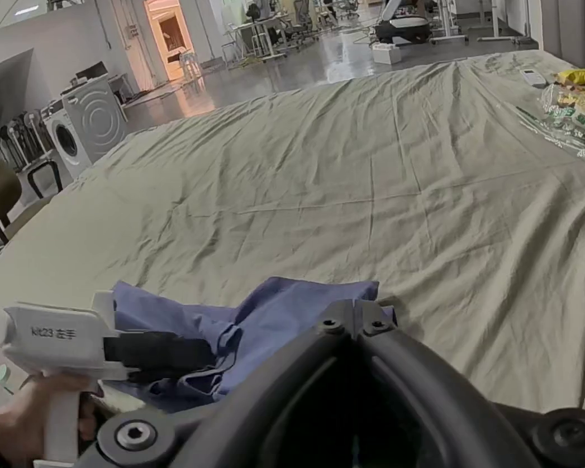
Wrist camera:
How far apart are pixel (482, 321) and pixel (419, 28) in real space, point to point? Give it in inches.
About 161.3in
How far away from the viewer does pixel (482, 321) sit? Give it in inches.
About 11.1in
Is pixel (419, 28) nearer than 200in to the camera or not?
Yes
